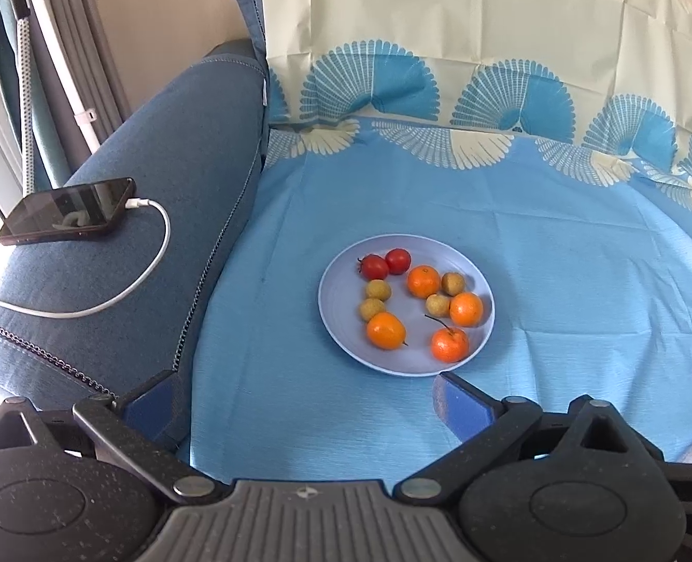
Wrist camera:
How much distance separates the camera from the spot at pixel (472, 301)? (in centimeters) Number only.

40.0

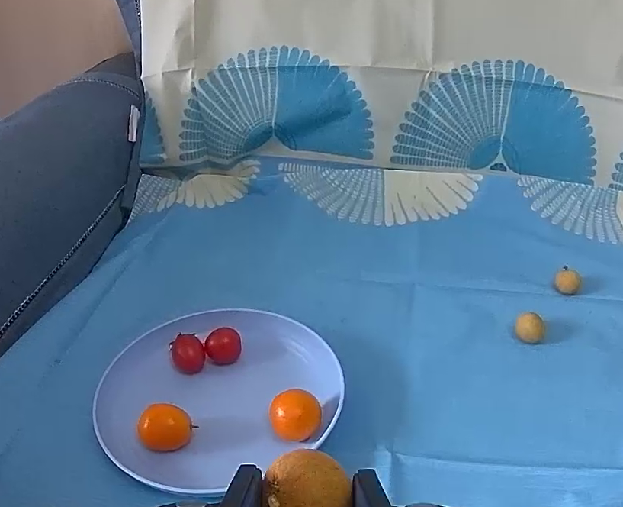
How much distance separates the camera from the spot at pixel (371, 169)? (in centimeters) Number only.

75.5

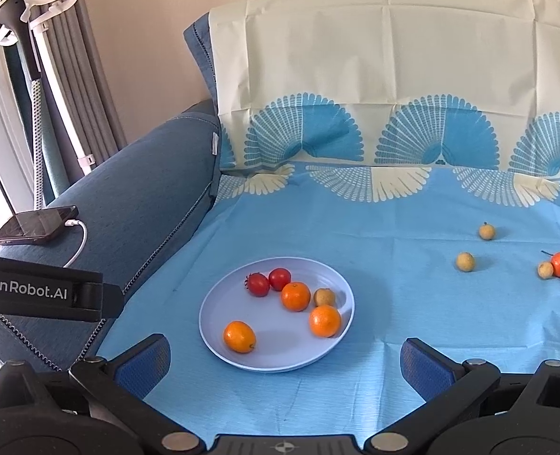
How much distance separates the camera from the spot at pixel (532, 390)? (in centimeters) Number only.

6.2

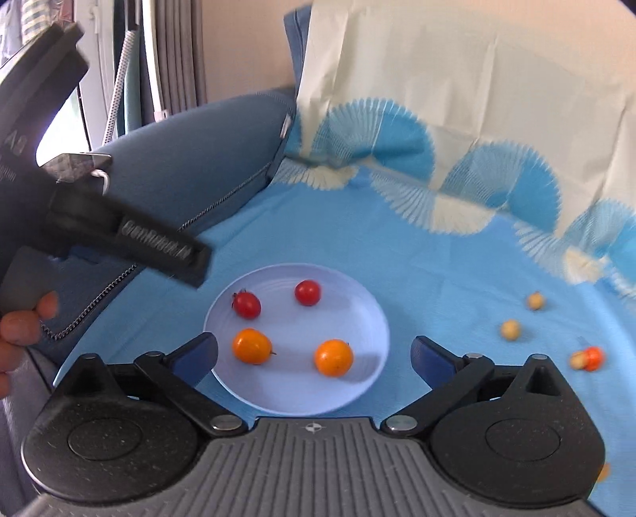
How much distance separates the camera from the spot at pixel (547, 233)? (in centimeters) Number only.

48.4

